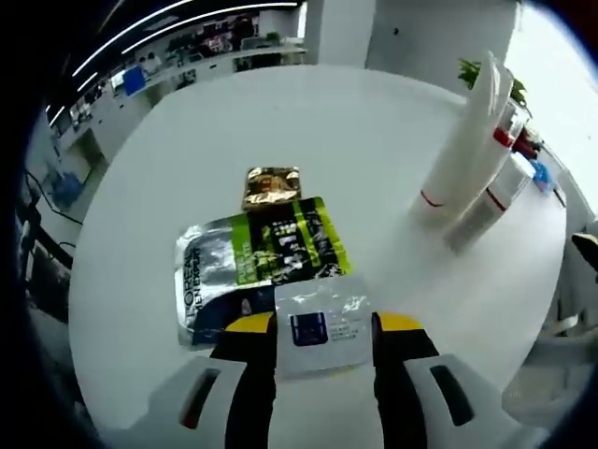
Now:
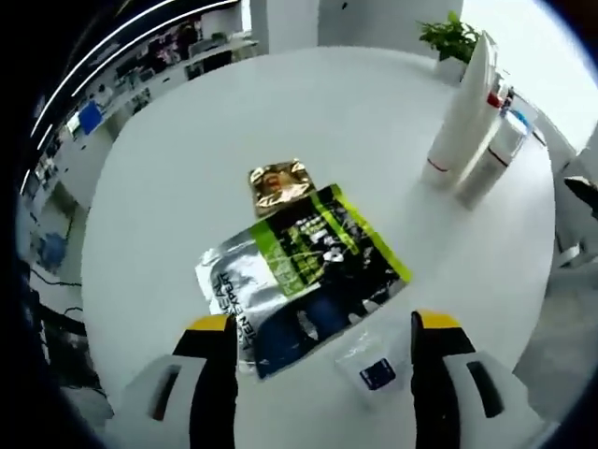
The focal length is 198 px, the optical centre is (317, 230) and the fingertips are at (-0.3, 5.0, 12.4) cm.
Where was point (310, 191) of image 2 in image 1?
[295, 198]
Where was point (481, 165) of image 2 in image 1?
[476, 205]
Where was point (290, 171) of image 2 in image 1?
[284, 177]
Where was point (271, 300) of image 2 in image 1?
[225, 283]
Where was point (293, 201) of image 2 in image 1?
[277, 204]
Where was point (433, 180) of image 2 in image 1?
[422, 214]
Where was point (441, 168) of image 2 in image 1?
[432, 203]
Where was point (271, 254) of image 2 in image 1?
[240, 245]
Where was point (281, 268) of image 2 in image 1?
[243, 258]
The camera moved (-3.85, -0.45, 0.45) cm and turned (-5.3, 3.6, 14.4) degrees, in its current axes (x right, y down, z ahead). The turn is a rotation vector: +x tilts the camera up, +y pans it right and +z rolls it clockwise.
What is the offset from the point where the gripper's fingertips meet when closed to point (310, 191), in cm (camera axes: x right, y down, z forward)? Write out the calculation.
In image 1: (295, 198)
Lens distortion: small
Without the rotation = (295, 198) rotated by (5.3, -3.6, -14.4) degrees = (272, 187)
Parallax in x = 272 − 310 = -38 px
Pixels from centre = 272 − 317 = -45 px
Depth = (focal length × move right − pixels from centre × move ahead) ÷ parallax = (198 × (-3.85) − (-45) × 0.45) ÷ (-38) = (-762.3 − (-20.25)) ÷ (-38) = -742.05 ÷ (-38) = 19.5 cm
Right of the camera = (x − centre x) × depth ÷ focal length = (310 − 317) × 19.5 ÷ 198 = -0.7 cm
Down from the camera = (y − centre y) × depth ÷ focal length = (191 − 230) × 19.5 ÷ 198 = -3.8 cm
Offset = (right, down, depth) − fingertips = (-0.7, -3.8, 19.5) − (-0.3, 5.0, 12.4) = (-0.4, -8.8, 7.1) cm
If I closed now, would that point be between the fingertips? no
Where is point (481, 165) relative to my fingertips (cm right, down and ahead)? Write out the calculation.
In image 1: (476, 205)
Lens distortion: too large to triangulate
Depth by eye ≈ 13.8 cm
Right of the camera ≈ 16.2 cm
Down from the camera ≈ -6.5 cm
Offset = (right, down, depth) − fingertips = (16.2, -6.5, 13.8) − (-0.3, 5.0, 12.4) = (16.5, -11.5, 1.4) cm
If I closed now, would that point be between the fingertips? no
